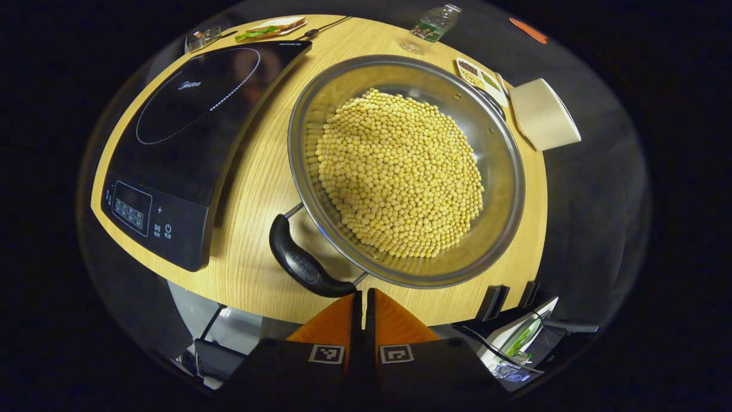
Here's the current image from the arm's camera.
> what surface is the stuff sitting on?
A light wood-grain tabletop.
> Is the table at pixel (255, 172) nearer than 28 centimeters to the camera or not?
yes
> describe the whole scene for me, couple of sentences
A metal pot with dark handles sits in the middle of the view, holding a pile of small round yellowish beans. A black Midea cooktop is to its left, and a clear plastic bottle stands near the far edge. Two orange gripper fingers with square black-and-white markers below them show at the bottom.
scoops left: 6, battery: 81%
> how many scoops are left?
There are 6 scoops left.
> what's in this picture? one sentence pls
A wide, fisheye view of a metal pot holding lots of small yellowish beans, next to a black induction cooktop, with the gripper's orange fingers at the bottom.
